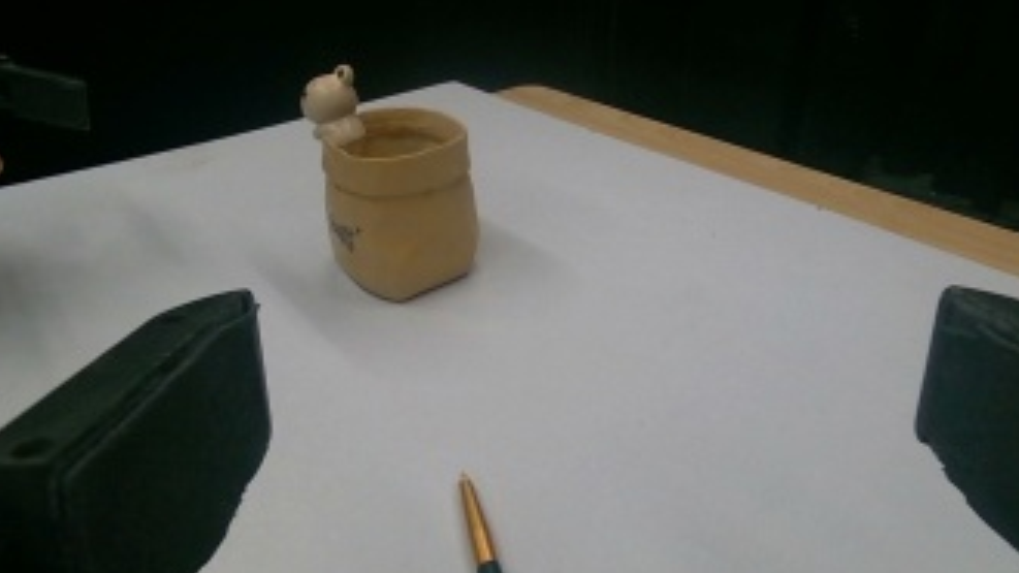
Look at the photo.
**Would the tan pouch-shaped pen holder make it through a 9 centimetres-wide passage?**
Yes.

